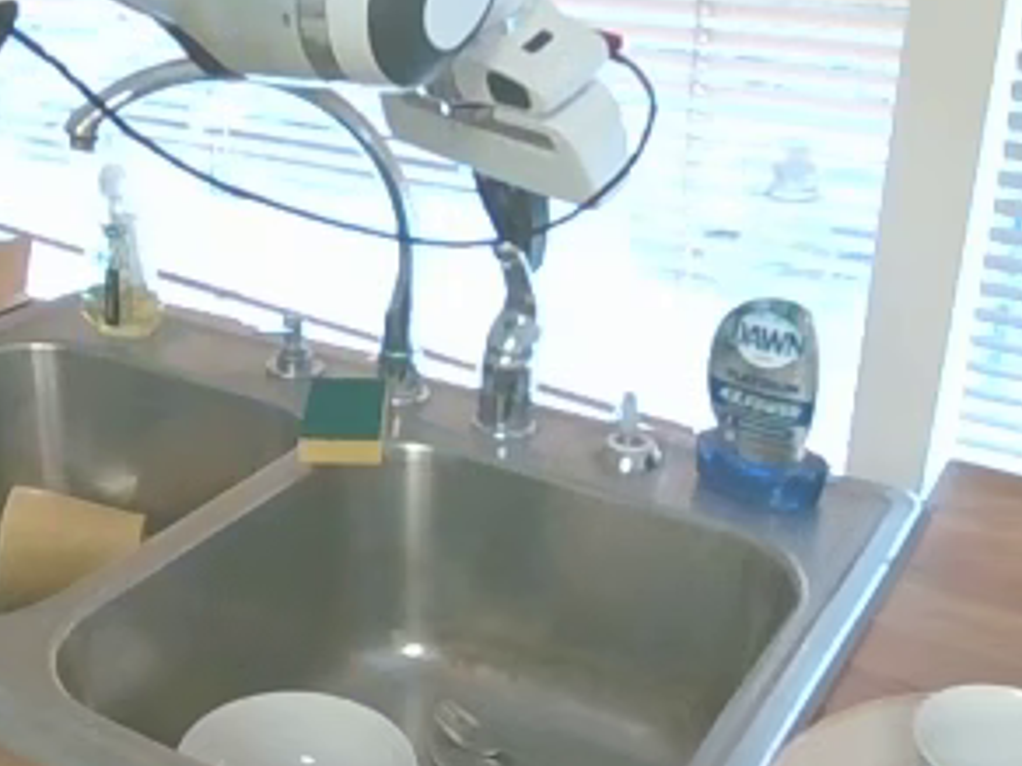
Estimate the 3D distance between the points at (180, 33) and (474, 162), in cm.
23.4
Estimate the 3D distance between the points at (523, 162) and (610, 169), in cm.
6.1
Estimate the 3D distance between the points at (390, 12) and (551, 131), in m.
0.149
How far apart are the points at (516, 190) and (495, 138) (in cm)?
4.8
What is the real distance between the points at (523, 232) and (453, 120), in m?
0.094
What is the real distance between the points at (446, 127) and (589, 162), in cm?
12.8
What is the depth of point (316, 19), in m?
0.735
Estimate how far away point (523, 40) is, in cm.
82.4
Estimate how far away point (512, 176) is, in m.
0.897
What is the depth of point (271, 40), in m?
0.761
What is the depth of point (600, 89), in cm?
83.0
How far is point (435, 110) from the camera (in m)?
0.923
